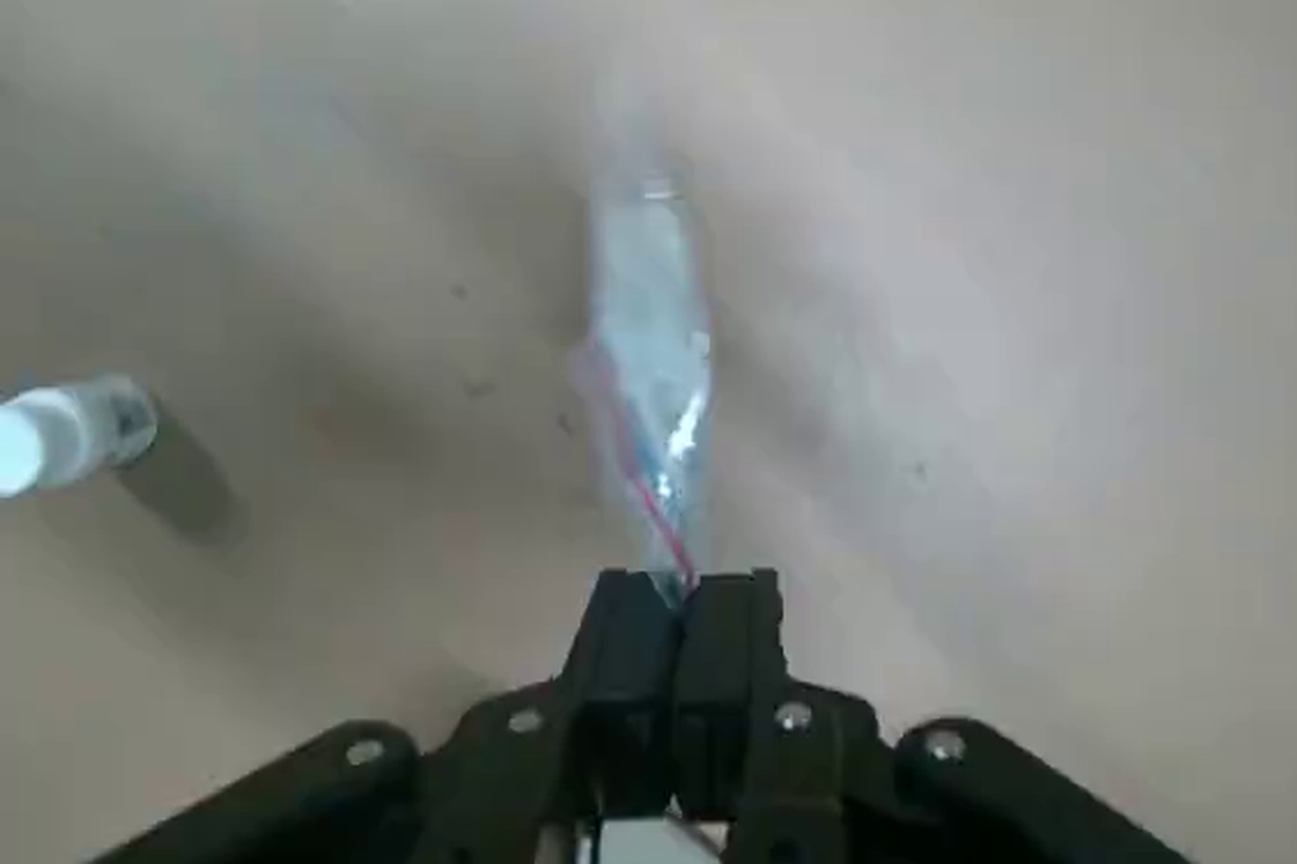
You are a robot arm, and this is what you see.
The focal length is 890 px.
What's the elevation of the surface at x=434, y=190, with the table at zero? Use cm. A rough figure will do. 0
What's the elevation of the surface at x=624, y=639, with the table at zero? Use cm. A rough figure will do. 22
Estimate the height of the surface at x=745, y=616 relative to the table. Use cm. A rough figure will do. 22
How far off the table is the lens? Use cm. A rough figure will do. 34
